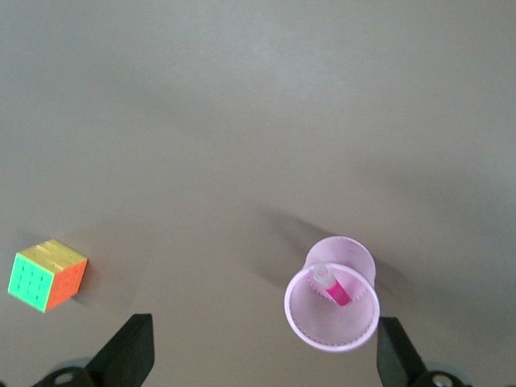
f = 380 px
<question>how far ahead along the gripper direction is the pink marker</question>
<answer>6.8 inches</answer>
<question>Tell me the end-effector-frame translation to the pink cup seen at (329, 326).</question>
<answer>Right: 2.1 inches / down: 3.8 inches / forward: 9.1 inches</answer>
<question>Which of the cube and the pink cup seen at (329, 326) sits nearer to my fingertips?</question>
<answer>The pink cup</answer>
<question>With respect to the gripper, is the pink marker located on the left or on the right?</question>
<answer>Right</answer>
